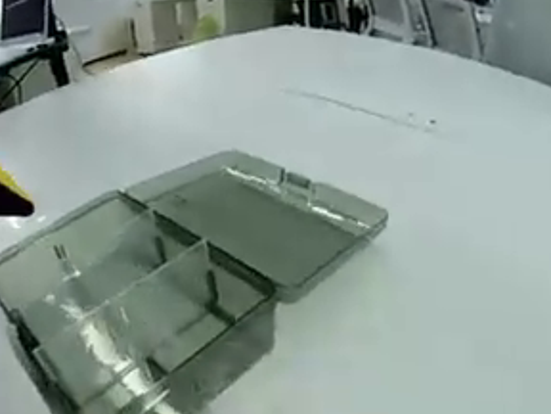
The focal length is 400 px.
### Going by depth from the camera, is the spot at pixel <138, 129> the nearer one relative to the spot at pixel <330, 344>?
1. No 2. Yes
1

### From where the camera stands, is the spot at pixel <129, 248> or the spot at pixel <243, 179> closer?
1. the spot at pixel <129, 248> 2. the spot at pixel <243, 179>
1

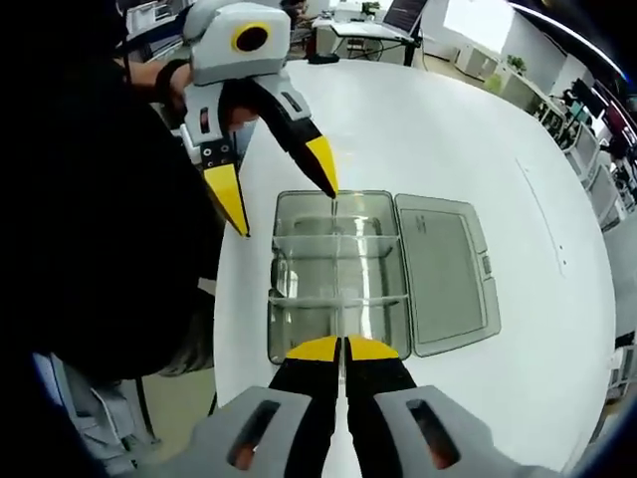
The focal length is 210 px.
### Going by depth from the camera, is the spot at pixel <250, 189> the nearer one relative to the spot at pixel <230, 361>?
1. Yes 2. No
2

### From where the camera stands, is the spot at pixel <419, 207> or the spot at pixel <218, 181> closer?
1. the spot at pixel <218, 181> 2. the spot at pixel <419, 207>
1

